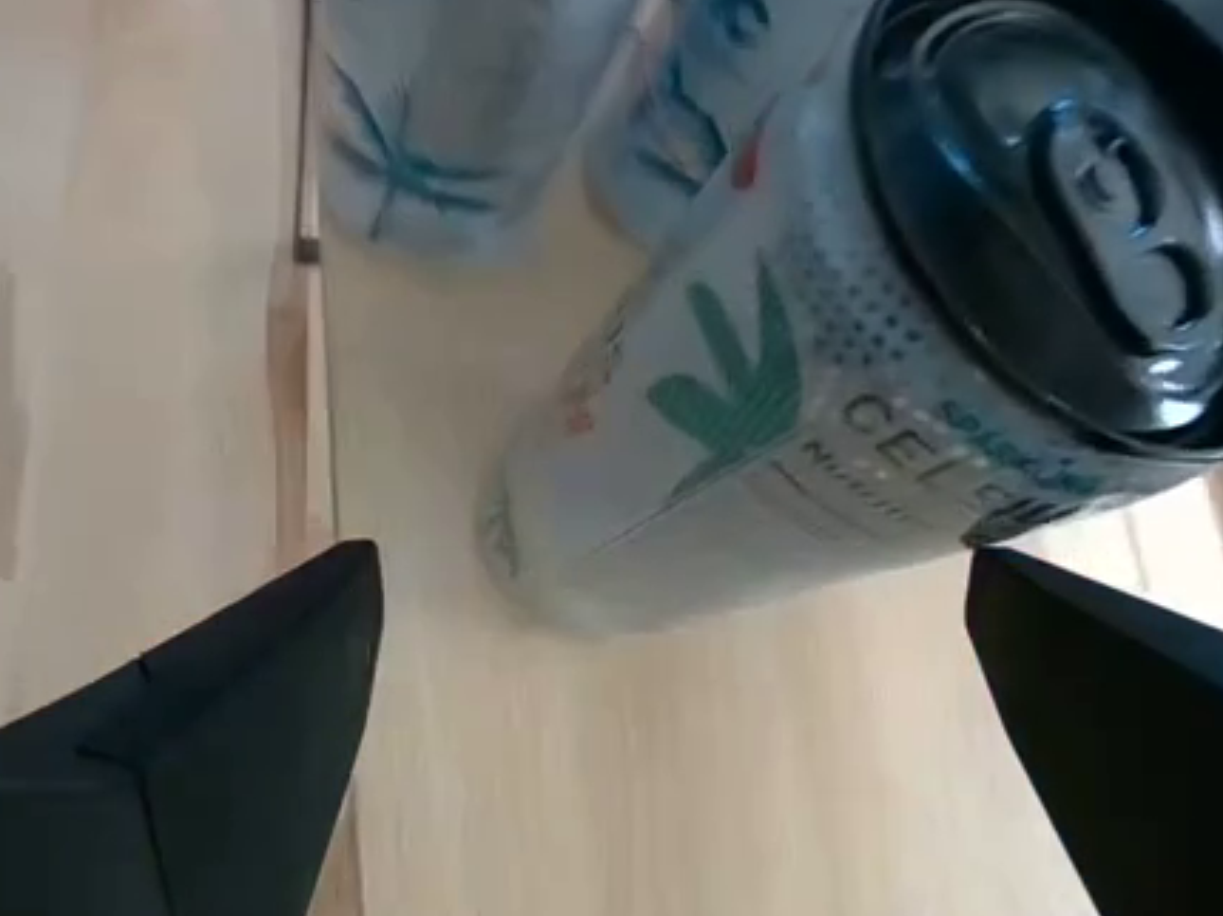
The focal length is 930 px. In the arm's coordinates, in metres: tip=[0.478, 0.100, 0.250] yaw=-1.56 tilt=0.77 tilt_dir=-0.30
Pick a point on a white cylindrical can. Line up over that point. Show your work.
White cylindrical can: at (908, 337)
Where the gripper would land: (520, 667)
Error right in the image ≈ 0.010 m
Error up in the image ≈ 0.018 m
Image right, in the arm's axes = (cos(yaw), sin(yaw)) = (cos(-1.56), sin(-1.56)) = (0.011, -1.000)
Image up, in the arm's axes = (-sin(yaw), cos(yaw)) = (1.000, 0.011)
Move = error right * image right + error up * image up = 0.010 * (0.011, -1.000) + 0.018 * (1.000, 0.011) = (0.018, -0.010) m
New position = tip + move = (0.478, 0.100) + (0.018, -0.010) = (0.496, 0.090) m
Length of the move = sqrt(0.018^2 + (-0.010)^2) = 0.021 m
Already lined up (within 0.02 m)? 0.021 >= 0.02, so no
